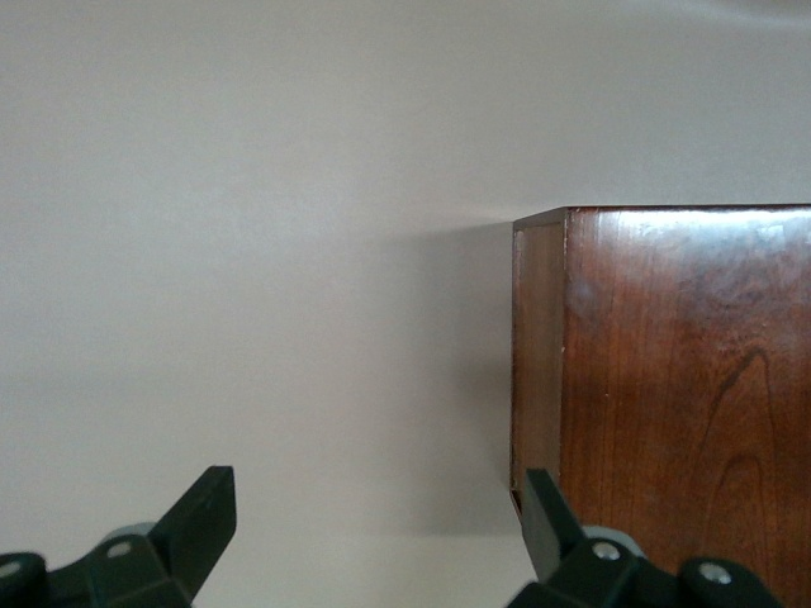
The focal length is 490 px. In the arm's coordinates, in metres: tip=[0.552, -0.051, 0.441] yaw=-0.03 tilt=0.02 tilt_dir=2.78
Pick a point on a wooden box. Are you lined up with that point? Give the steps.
Wooden box: at (670, 380)
Going straight down, the gripper lands at: (409, 330)
Error right in the picture ~ 0.218 m
Error up in the picture ~ -0.019 m
Picture right, in the arm's axes = (cos(yaw), sin(yaw)) = (cos(-0.03), sin(-0.03)) = (1.000, -0.030)
Picture up, in the arm's axes = (-sin(yaw), cos(yaw)) = (0.030, 1.000)
Move = error right * picture right + error up * picture up = 0.218 * (1.000, -0.030) + (-0.019) * (0.030, 1.000) = (0.217, -0.026) m
Goal = tip + move = (0.552, -0.051) + (0.217, -0.026) = (0.769, -0.077) m
Distance to move = sqrt(0.217**2 + (-0.026)**2) = 0.219 m
Lined up (within 0.02 m)? 0.219 >= 0.02, so no
